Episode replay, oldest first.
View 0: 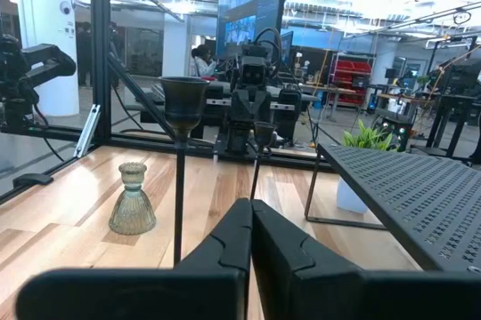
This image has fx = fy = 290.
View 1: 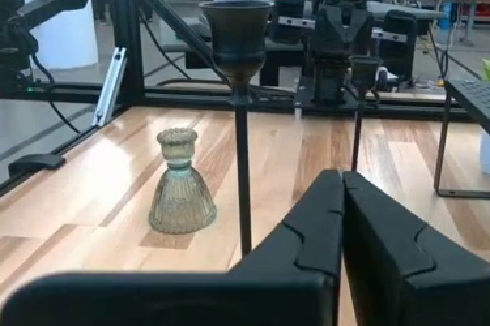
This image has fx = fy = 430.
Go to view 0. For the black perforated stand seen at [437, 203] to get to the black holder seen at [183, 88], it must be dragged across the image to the left.
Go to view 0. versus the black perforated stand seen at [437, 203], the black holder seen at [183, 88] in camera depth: closer
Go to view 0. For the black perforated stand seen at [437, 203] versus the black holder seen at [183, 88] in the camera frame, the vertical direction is down.
